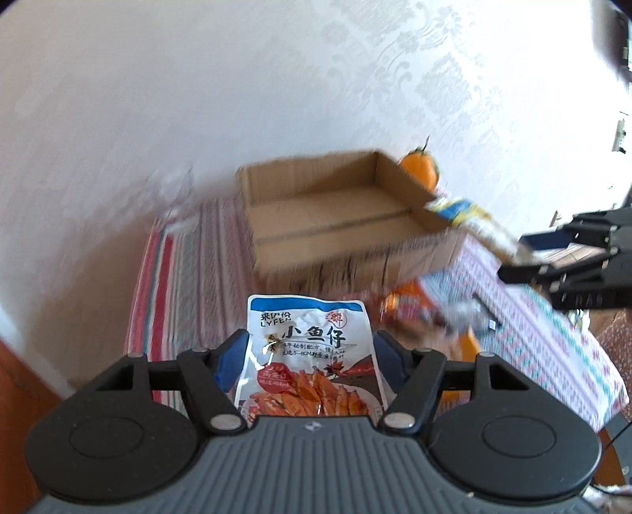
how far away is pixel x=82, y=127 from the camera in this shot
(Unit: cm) 33.9 centimetres
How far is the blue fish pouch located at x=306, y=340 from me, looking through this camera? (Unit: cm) 14.0 centimetres
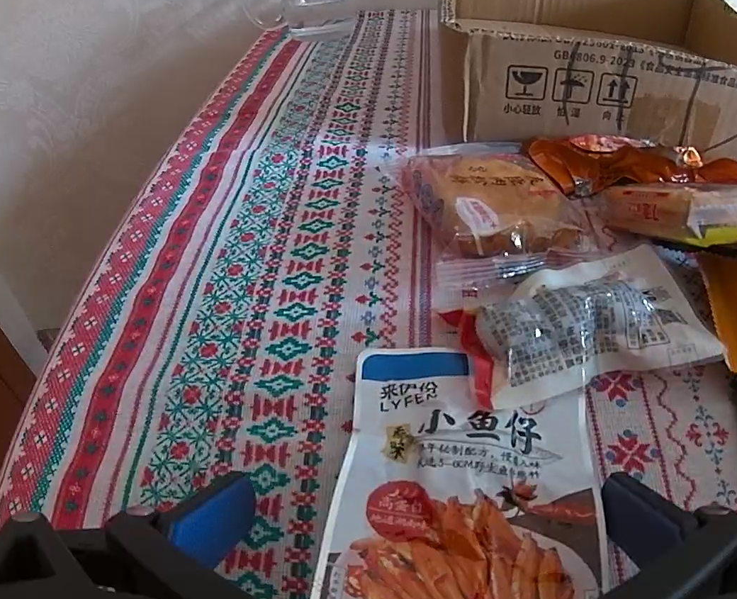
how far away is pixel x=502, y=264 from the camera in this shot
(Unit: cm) 19.7 centimetres
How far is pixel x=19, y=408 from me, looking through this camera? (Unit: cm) 77.7 centimetres
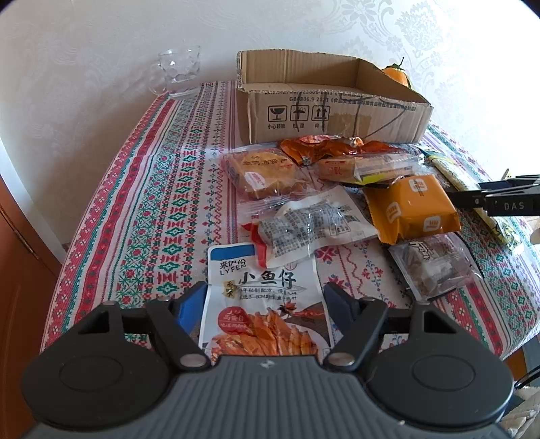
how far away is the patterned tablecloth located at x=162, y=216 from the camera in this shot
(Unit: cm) 21.2 centimetres
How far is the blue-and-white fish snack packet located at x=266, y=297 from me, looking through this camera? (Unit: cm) 15.5 centimetres
